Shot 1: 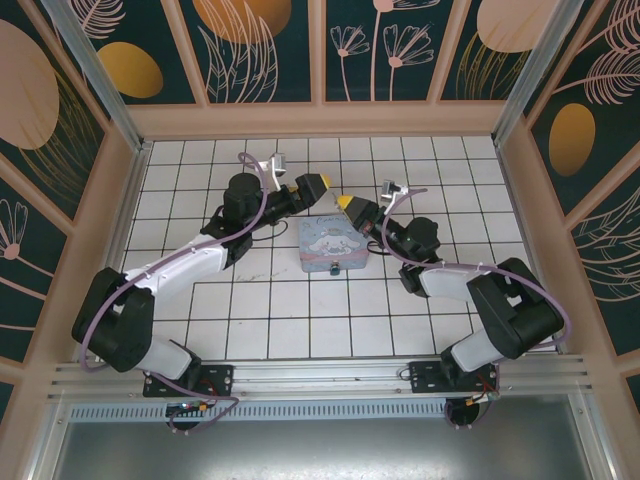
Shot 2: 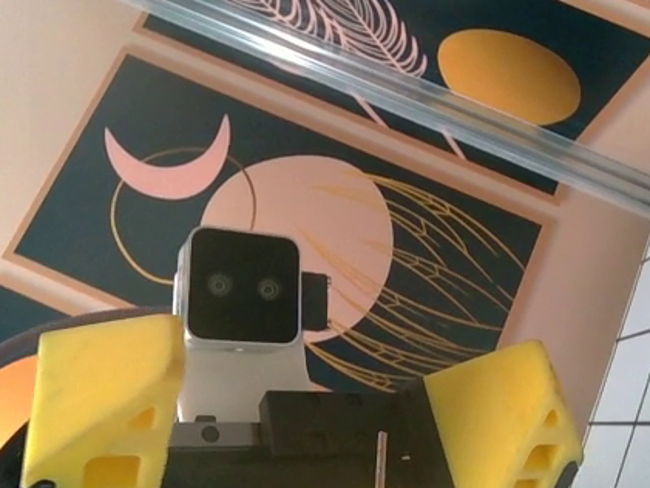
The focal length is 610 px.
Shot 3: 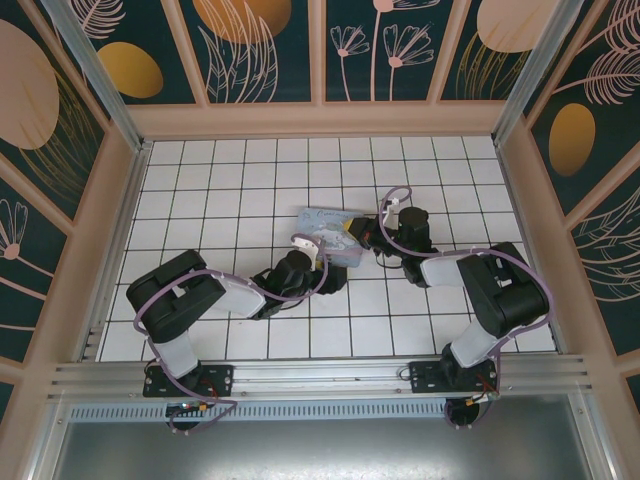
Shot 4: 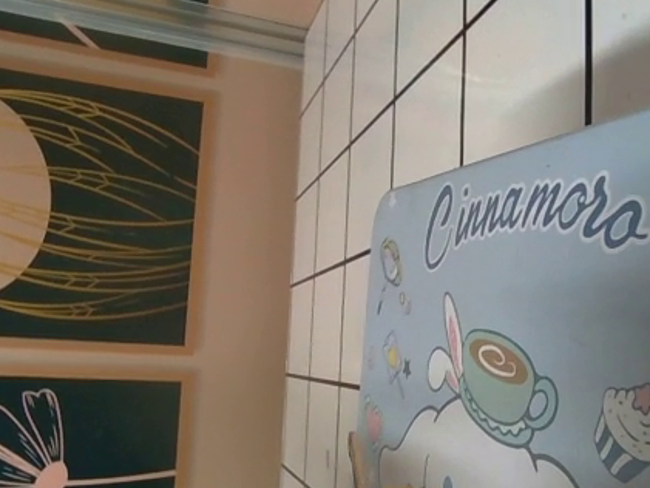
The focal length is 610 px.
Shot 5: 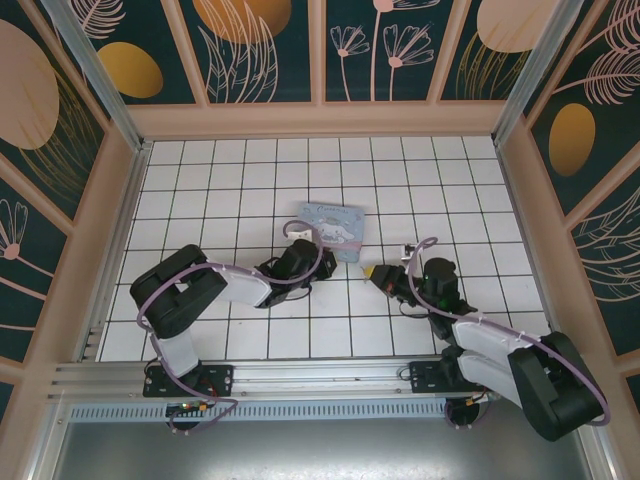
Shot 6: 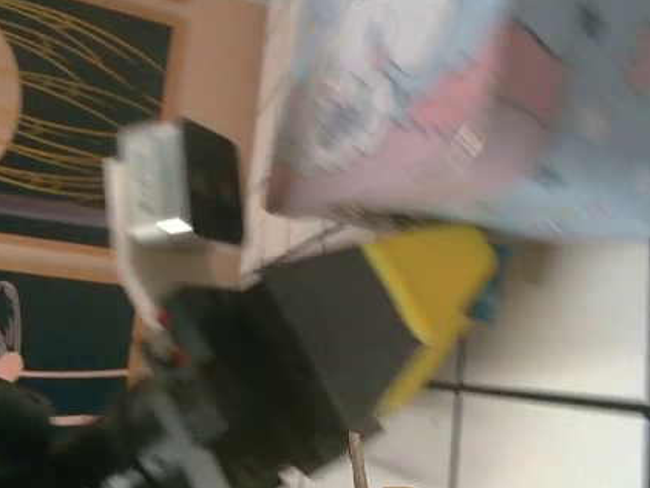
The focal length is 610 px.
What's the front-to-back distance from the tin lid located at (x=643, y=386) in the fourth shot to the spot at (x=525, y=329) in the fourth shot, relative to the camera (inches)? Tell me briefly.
Around 1.1 inches, I think.
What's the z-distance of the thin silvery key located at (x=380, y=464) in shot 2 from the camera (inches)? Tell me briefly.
Close to 7.7 inches.
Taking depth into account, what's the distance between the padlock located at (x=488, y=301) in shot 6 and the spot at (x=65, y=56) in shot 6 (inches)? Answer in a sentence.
It comes to 29.5 inches.
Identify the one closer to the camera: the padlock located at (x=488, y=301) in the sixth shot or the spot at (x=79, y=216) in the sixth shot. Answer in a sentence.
The padlock located at (x=488, y=301) in the sixth shot is closest.
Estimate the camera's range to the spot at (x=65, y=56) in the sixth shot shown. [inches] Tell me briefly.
31.4 inches, roughly.
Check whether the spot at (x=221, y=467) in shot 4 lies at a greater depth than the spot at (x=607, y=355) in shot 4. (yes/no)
yes
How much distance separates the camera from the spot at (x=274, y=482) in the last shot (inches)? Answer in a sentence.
The depth is 6.8 inches.
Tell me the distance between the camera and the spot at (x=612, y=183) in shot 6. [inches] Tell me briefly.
Looks like 5.2 inches.
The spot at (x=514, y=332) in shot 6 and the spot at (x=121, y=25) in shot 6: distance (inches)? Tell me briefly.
Looks like 29.8 inches.
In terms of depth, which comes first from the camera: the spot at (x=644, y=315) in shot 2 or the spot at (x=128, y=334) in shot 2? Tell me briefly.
The spot at (x=128, y=334) in shot 2, it seems.
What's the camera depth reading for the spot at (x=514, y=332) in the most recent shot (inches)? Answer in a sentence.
I'd say 8.6 inches.
